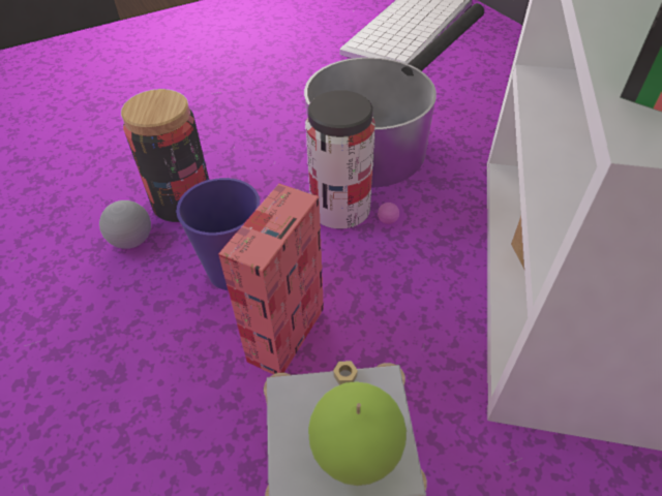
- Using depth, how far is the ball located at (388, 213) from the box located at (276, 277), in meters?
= 0.251
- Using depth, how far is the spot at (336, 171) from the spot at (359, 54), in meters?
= 0.421
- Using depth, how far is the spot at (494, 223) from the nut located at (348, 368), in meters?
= 0.317
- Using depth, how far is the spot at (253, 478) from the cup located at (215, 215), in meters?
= 0.276
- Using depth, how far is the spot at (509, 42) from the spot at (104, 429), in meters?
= 0.891
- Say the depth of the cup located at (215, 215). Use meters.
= 0.591
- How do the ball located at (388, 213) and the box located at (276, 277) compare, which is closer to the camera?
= box
